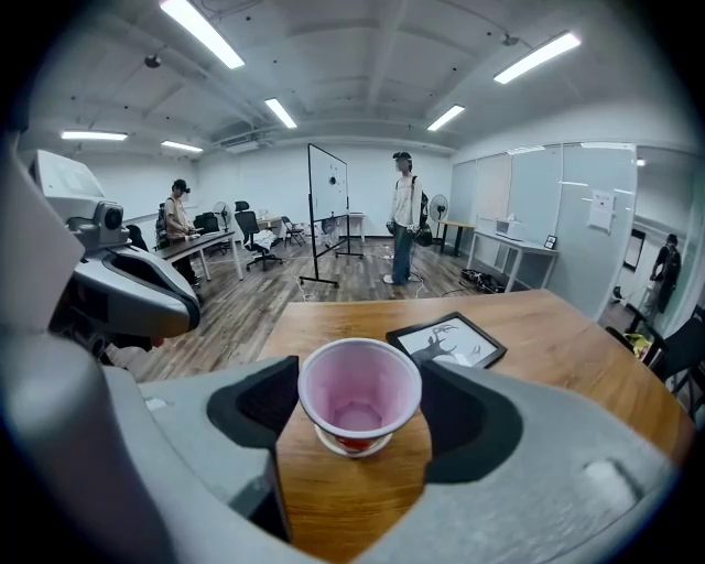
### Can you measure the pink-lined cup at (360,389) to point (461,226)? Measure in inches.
Roughly 164.9 in.

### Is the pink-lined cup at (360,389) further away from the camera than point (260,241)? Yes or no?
No.

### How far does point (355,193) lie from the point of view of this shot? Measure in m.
Roughly 4.502 m.

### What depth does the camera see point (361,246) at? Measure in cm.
Roughly 425.7 cm.

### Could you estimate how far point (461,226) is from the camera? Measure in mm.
Roughly 3326 mm.

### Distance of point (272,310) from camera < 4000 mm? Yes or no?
Yes.

